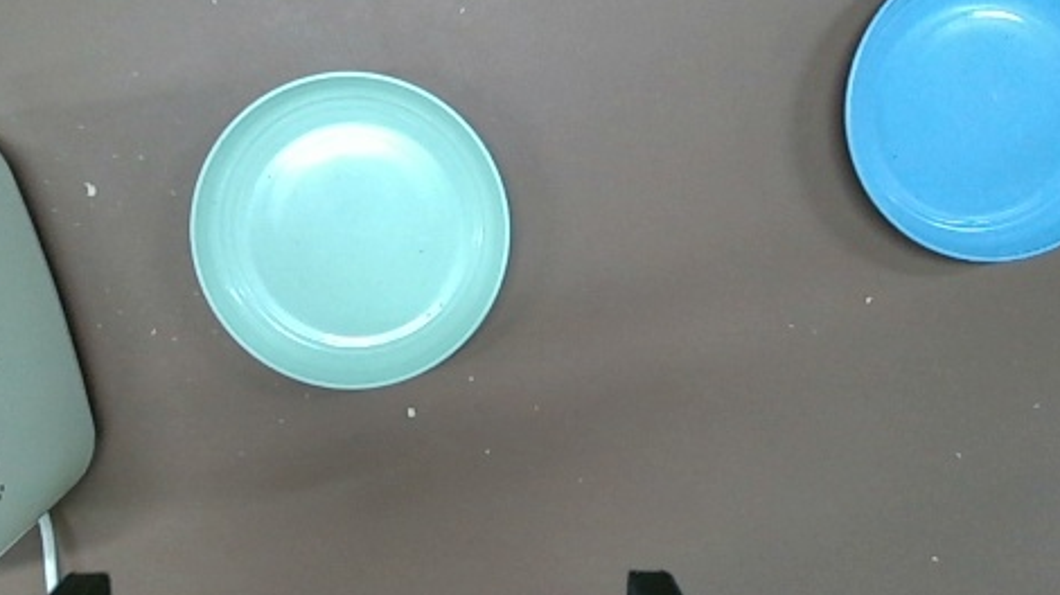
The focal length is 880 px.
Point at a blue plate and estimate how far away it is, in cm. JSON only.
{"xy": [993, 120], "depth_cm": 55.3}
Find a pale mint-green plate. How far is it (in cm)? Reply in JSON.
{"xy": [352, 215], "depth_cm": 56.2}
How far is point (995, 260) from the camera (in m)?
0.55
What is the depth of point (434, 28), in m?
0.55
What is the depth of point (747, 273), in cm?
57.5
